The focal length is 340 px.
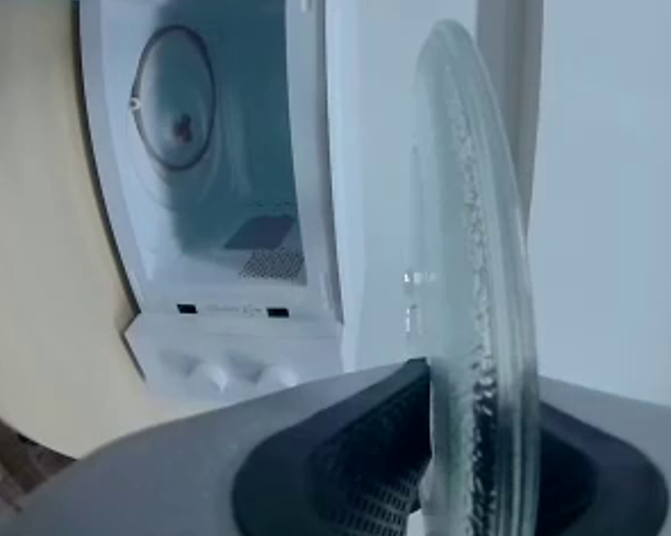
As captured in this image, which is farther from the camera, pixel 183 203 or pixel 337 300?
pixel 183 203

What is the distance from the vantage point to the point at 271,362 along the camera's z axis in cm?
36.5

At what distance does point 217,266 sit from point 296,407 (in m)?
0.342

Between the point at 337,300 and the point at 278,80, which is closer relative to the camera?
the point at 337,300

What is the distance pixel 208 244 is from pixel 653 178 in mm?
1217

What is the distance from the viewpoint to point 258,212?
0.540 m

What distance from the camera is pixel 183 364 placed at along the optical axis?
38.9 cm

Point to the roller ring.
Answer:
(176,96)

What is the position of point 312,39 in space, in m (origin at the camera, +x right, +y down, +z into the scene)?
(-0.026, -0.169, 0.227)

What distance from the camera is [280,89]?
494 mm

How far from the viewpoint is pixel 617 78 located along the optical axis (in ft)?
2.131

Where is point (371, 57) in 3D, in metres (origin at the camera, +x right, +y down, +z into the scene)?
(0.078, -0.600, 0.867)

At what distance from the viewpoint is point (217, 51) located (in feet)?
1.494

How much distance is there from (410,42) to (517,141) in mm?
447

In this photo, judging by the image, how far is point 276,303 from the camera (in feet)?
1.206

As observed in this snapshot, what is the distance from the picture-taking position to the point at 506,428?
0.077m

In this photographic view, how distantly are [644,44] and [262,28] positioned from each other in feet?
3.466

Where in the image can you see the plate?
(458, 280)

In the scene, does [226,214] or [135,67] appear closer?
[135,67]
